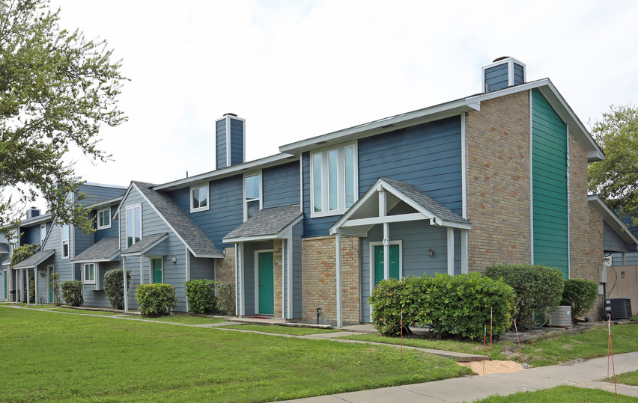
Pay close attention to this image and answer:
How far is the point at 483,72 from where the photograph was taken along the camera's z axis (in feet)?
57.2

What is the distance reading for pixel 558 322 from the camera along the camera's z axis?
1475 centimetres

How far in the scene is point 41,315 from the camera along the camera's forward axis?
71.0ft

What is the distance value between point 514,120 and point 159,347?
10960mm

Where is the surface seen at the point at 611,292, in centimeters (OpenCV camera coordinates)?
(972, 305, 1943)

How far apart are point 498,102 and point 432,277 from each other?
5.40 m

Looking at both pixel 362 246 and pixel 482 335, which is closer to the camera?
pixel 482 335

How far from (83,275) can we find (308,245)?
54.0 feet

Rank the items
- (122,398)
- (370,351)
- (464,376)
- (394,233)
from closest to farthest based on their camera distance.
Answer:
1. (122,398)
2. (464,376)
3. (370,351)
4. (394,233)

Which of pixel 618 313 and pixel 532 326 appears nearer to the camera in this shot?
pixel 532 326

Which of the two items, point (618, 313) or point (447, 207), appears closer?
point (447, 207)

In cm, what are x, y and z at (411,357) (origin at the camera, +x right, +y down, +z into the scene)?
(159, 270, 996)

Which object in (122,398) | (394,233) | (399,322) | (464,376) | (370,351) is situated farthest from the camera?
(394,233)

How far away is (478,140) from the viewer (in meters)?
14.7

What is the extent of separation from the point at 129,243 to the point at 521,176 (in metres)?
16.7

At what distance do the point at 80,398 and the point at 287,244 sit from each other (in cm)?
1085

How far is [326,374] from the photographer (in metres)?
8.67

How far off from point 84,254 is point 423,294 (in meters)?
21.2

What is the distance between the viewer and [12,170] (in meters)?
11.1

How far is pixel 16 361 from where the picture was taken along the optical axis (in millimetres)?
9540

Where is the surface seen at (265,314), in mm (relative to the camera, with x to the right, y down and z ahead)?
(-1829, 3865, 19720)

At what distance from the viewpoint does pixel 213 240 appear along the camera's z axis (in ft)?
74.5

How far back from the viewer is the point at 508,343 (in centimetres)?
1175
